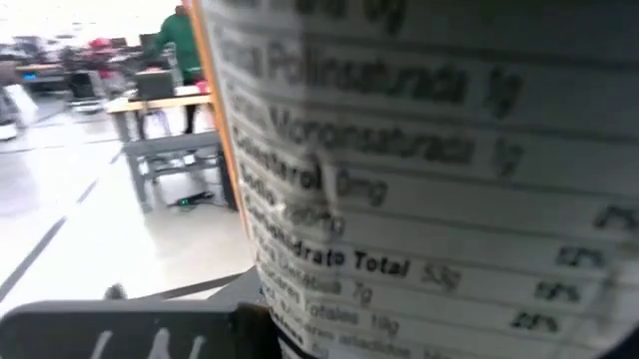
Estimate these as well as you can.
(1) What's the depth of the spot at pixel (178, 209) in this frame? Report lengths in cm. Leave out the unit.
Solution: 251.8
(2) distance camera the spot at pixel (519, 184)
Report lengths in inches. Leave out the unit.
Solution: 1.6
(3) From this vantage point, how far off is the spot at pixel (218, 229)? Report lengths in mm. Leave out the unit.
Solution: 2258
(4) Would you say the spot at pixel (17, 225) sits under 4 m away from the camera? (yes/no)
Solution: Yes.
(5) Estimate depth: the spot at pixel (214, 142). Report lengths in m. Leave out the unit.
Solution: 2.286
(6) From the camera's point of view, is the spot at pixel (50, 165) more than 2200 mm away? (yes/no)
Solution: Yes.
